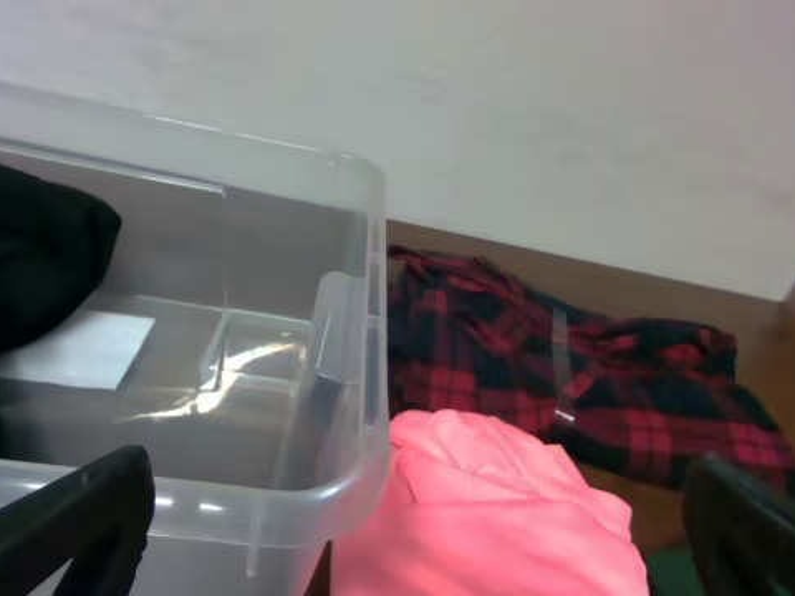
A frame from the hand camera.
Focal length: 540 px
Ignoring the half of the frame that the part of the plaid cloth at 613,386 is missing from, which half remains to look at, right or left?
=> right
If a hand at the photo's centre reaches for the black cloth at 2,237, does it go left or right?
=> left
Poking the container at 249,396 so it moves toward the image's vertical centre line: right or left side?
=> left
